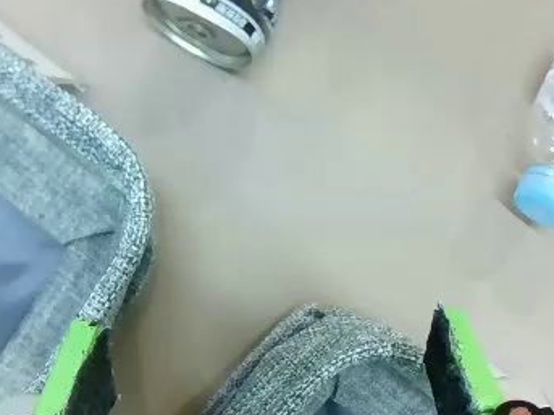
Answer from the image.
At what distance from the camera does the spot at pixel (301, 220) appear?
26.7 centimetres
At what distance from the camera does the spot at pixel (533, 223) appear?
29.0 centimetres
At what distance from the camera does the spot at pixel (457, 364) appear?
12.5 centimetres
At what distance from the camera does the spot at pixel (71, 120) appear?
16.5 centimetres
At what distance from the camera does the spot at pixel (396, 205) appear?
27.6 centimetres
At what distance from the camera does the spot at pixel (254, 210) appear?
26.4 centimetres
